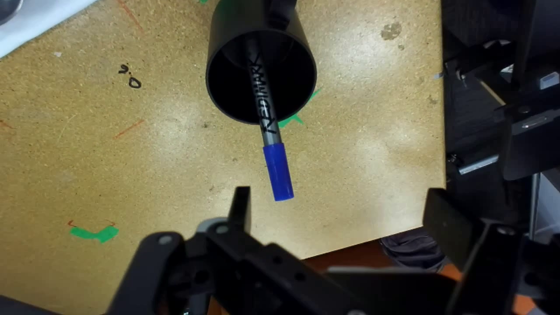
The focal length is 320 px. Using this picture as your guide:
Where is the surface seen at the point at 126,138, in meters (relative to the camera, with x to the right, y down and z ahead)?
(-0.188, -0.026, 0.392)

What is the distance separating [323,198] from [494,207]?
1.837 meters

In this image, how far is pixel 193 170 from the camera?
446 mm

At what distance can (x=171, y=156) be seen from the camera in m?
0.423

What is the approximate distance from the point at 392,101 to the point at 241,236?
326mm

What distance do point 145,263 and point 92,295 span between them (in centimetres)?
76.8

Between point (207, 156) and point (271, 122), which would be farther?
point (207, 156)

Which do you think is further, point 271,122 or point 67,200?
point 67,200

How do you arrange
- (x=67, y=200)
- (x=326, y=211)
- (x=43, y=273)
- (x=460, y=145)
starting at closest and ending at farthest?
(x=67, y=200)
(x=326, y=211)
(x=43, y=273)
(x=460, y=145)

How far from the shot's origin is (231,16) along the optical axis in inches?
8.95

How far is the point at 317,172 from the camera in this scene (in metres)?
0.472

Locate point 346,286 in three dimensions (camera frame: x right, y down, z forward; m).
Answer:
(0.018, 0.035, 0.088)

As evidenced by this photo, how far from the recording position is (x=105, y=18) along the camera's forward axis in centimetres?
28.9

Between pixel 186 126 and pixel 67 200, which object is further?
pixel 67 200

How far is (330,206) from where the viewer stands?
1.773 feet

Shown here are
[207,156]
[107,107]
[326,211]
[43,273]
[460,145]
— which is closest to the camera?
[107,107]

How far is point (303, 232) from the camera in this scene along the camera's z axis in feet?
1.964

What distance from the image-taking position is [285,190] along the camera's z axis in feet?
0.785

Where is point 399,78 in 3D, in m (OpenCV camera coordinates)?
(0.134, -0.091, 0.362)

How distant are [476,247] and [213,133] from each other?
1.115 ft

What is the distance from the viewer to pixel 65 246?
558 mm

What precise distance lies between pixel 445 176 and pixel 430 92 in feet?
0.597

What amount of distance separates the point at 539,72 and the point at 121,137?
0.439 m
